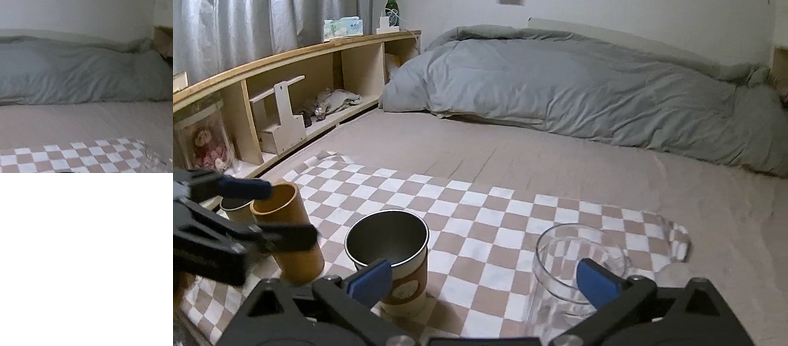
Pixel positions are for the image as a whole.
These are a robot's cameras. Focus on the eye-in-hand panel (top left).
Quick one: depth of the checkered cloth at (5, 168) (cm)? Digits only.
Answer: 38.8
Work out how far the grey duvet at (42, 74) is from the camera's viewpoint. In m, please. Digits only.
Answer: 1.083
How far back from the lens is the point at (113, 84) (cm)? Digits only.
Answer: 128.8
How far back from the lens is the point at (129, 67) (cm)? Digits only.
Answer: 149.5
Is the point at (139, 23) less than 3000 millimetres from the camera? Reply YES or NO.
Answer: YES
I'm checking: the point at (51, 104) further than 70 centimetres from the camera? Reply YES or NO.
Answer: YES
